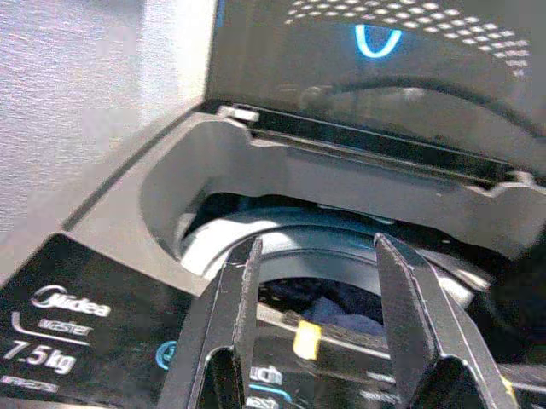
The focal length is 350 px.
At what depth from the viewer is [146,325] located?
14.2 cm

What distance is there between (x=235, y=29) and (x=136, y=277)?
1.031 ft

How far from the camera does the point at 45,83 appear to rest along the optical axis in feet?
1.210

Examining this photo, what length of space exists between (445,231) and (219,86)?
333mm

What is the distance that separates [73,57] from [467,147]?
1.579ft

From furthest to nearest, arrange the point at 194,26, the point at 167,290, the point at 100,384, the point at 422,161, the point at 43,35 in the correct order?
the point at 194,26 → the point at 422,161 → the point at 43,35 → the point at 167,290 → the point at 100,384

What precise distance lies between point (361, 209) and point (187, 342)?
391 mm

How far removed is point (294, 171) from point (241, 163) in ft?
0.217

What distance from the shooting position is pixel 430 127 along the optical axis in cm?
41.4

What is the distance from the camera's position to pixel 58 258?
0.529ft

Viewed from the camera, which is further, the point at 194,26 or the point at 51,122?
the point at 194,26

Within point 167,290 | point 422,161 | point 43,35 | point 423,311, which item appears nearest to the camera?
point 423,311

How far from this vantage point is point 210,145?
0.372 meters

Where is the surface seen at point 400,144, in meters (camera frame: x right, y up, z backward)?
(0.149, 0.071, -0.415)

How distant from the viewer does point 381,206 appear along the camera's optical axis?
0.438 meters

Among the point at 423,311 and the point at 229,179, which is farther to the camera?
the point at 229,179

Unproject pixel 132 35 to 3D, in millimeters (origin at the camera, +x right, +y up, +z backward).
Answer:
(-219, 257, -526)

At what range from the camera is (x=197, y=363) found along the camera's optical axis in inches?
2.56

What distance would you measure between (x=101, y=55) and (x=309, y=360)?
477mm

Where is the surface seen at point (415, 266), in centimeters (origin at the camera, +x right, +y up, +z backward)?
(3.5, -1.6, -8.7)

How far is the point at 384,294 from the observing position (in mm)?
103

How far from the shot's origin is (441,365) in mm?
66

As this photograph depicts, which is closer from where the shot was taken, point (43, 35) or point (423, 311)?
point (423, 311)
